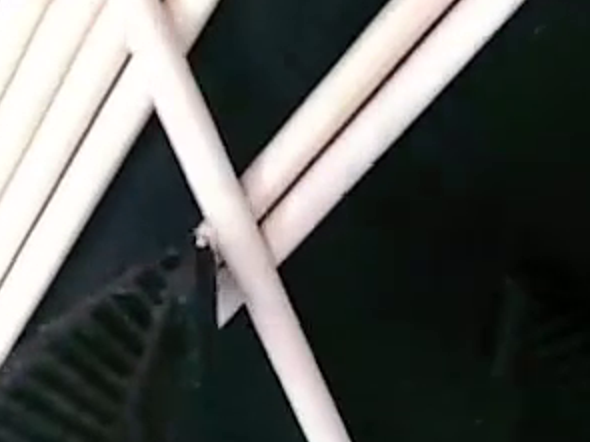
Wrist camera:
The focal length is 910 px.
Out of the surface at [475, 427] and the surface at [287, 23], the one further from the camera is the surface at [475, 427].
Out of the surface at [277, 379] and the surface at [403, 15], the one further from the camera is the surface at [277, 379].
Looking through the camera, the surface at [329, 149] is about 0.121m away.
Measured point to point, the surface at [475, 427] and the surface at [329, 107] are 0.058m apart.
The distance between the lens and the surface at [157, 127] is 0.122m.
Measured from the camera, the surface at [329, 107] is 0.118m away.
